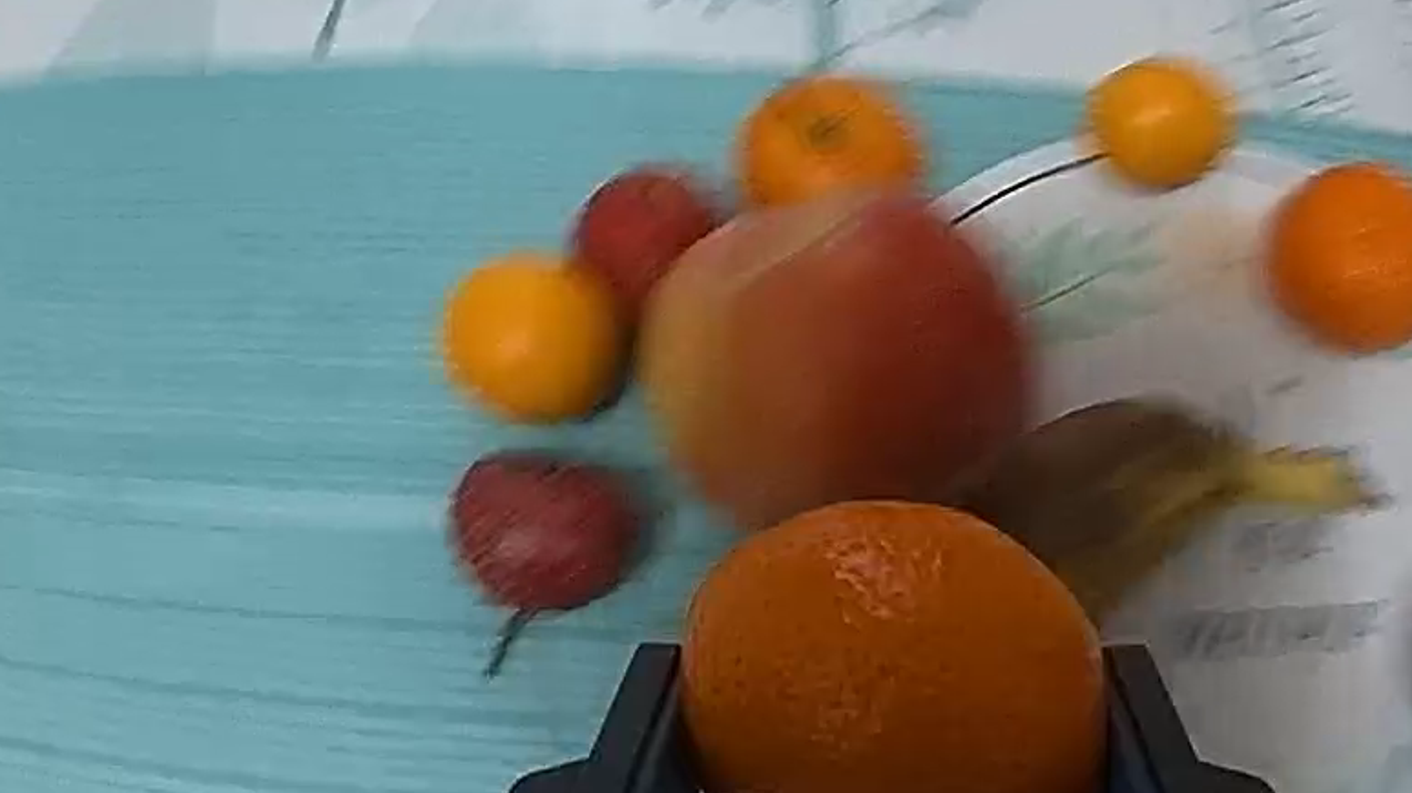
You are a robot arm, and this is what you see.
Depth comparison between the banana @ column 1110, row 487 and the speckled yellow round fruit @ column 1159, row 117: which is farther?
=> Of the banana @ column 1110, row 487 and the speckled yellow round fruit @ column 1159, row 117, the one farther from the camera is the speckled yellow round fruit.
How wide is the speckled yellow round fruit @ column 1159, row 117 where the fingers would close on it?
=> The breadth of the speckled yellow round fruit @ column 1159, row 117 is about 3 centimeters.
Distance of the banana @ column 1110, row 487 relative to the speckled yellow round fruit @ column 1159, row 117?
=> The estimated distance from the banana @ column 1110, row 487 to the speckled yellow round fruit @ column 1159, row 117 is 9 centimeters.
